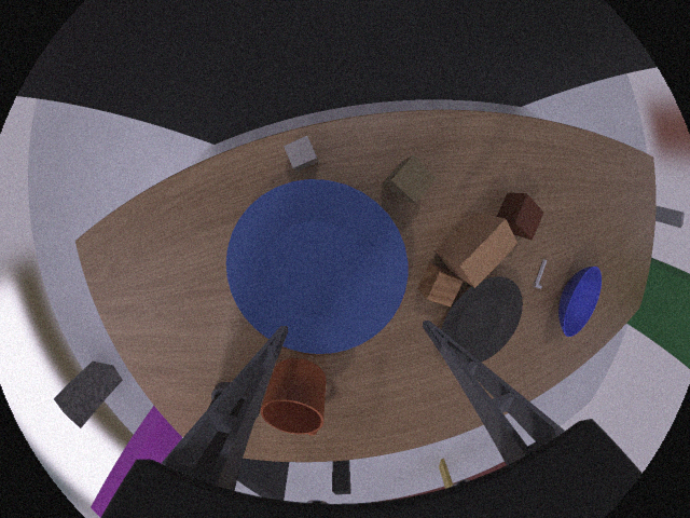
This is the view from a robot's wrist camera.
[INFO] end effector approach offset of the hex key at (539,275) (inches): 4.0
[INFO] jaw tip to the block at (521,214) distance (inches): 8.8
[INFO] TCP lateral offset to the plate at (317,266) (inches; positive means right): -1.4
